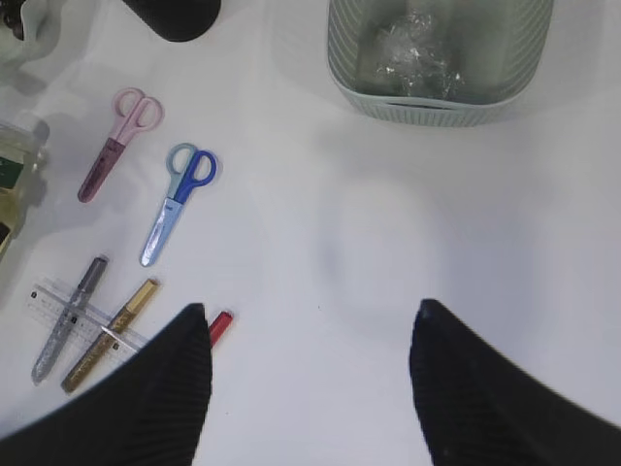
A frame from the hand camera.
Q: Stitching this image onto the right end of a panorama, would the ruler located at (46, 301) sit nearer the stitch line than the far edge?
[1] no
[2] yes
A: 2
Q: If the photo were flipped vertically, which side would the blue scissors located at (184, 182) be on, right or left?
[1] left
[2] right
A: 1
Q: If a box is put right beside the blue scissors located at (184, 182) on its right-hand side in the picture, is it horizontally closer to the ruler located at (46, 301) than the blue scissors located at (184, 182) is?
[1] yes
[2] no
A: 2
